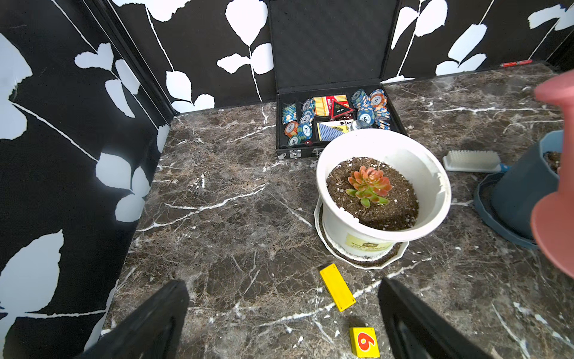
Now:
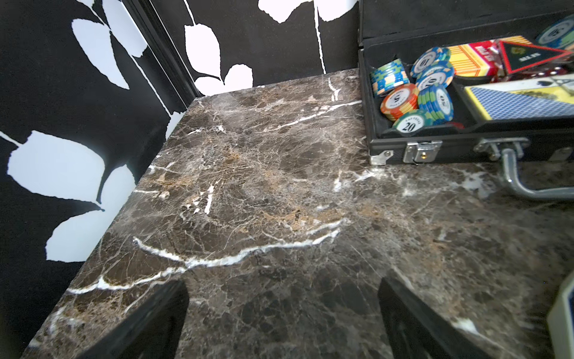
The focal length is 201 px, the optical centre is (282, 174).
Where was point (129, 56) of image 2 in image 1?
[132, 95]
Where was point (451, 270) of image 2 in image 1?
[299, 195]
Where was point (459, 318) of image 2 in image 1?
[298, 207]
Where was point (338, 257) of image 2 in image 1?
[264, 196]
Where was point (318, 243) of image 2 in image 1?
[256, 193]
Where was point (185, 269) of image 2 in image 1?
[199, 211]
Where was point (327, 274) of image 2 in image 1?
[259, 203]
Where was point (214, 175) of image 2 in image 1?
[202, 168]
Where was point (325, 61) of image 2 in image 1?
[260, 94]
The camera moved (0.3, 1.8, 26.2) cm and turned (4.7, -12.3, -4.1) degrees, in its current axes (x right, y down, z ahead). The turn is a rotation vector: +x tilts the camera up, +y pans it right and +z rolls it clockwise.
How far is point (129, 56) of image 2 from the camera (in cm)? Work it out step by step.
Same point in image 1: (132, 95)
Lens distortion: small, but non-square pixels can throw off triangulation
Depth by eye ≈ 33.2 cm
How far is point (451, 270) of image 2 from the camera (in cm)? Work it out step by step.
Same point in image 1: (299, 195)
Lens distortion: small
Corrected for the turn = (299, 195) rotated by (-4.7, 12.3, 4.1) degrees = (342, 216)
Parallax in x = 342 - 451 = -109 px
Pixels from centre = 342 - 282 = 60 px
Depth = (focal length × move right - pixels from centre × move ahead) / parallax = (201 × 0.3 - 60 × 26.2) / (-109) = (60.3 - 1572) / (-109) = -1511.7 / (-109) = 13.9 cm
